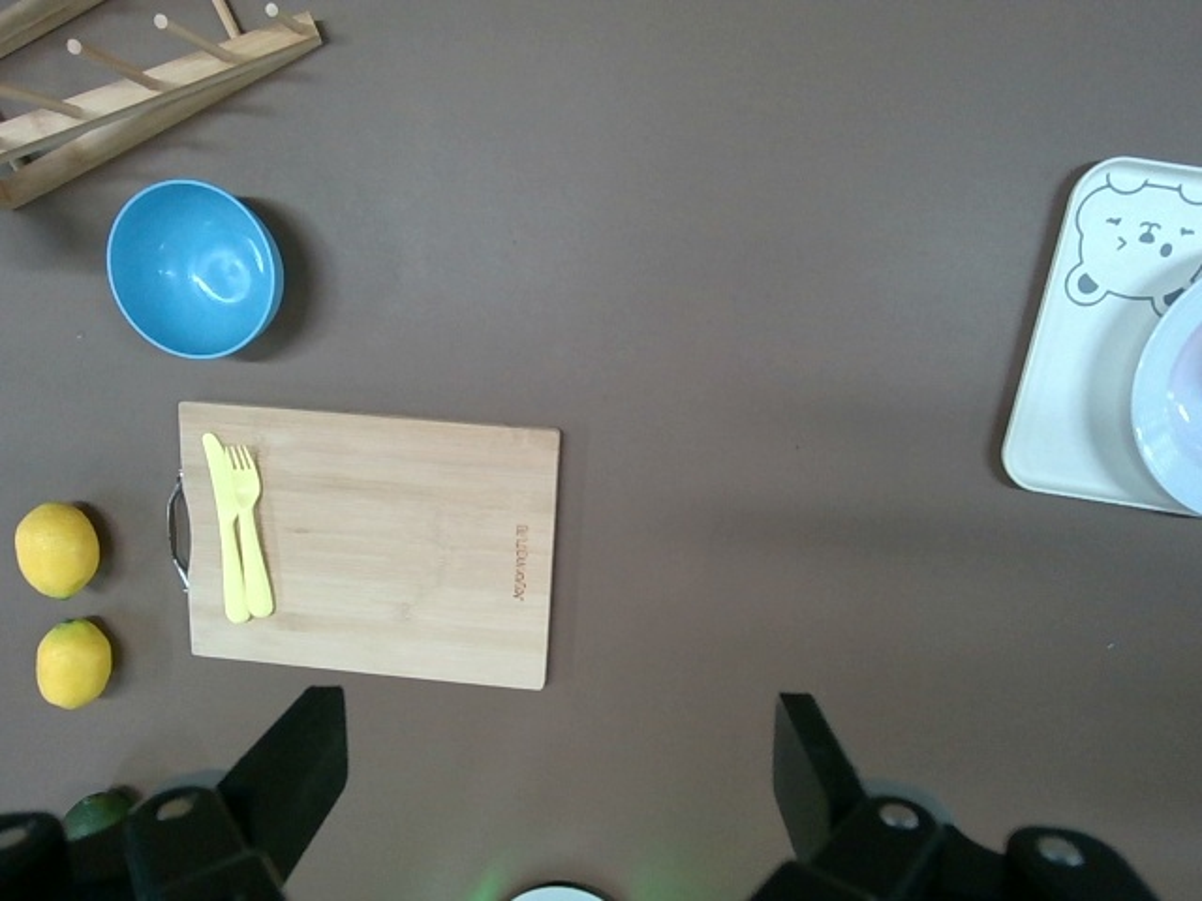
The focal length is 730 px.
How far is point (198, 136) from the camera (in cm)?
58.9
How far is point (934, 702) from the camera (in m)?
0.659
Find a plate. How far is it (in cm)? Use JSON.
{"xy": [1172, 393], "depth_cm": 59.4}
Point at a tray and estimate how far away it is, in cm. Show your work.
Position in the image: (1078, 376)
Endpoints: (1095, 500), (1111, 160)
Span in pixels = sqrt((1111 - 1095)^2 + (500 - 160)^2) = 340 px
True span ≈ 27.2 cm
Distance = focal length * true span / span in pixels = 730 * 27.2 / 340 = 58.4 cm
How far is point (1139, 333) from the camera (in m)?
0.586
